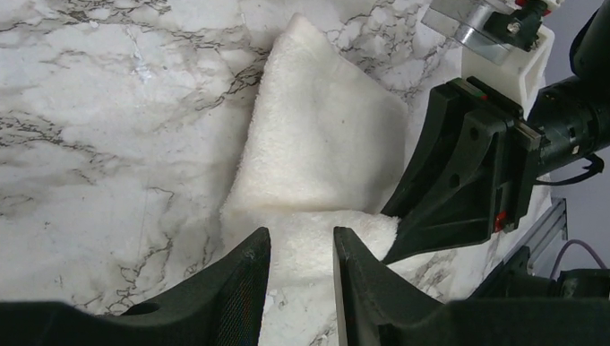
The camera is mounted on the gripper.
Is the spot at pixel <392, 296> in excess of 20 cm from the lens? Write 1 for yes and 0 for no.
0
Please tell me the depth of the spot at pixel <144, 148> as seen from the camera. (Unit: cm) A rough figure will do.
Roughly 21 cm.
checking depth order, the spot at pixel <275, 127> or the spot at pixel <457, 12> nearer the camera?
The spot at pixel <457, 12>.
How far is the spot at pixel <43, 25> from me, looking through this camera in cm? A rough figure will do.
Roughly 18 cm.
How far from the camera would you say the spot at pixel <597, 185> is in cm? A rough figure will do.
Roughly 70 cm.
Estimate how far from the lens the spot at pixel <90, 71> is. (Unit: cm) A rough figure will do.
Roughly 19 cm.
